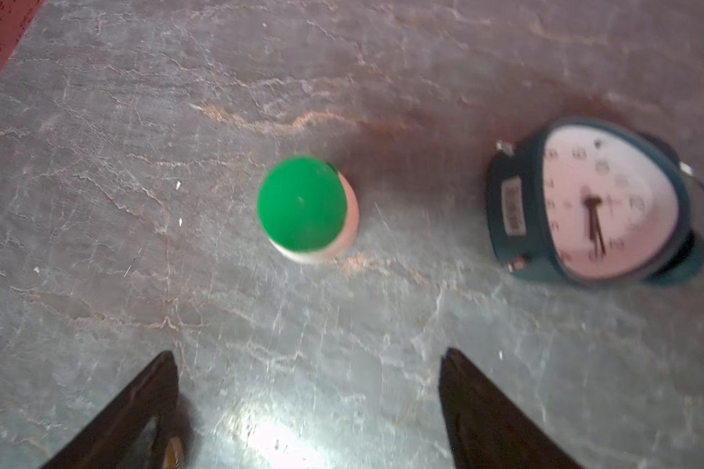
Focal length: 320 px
**If a caption for this image read 'the round dial at 609,191 is on the right, the green cap at 301,193 is on the left', would the caption contain an error?**
no

**If this photo were flipped horizontally, left to right, would the green cap at 301,193 be on the left or right side of the round dial at 609,191?**
right

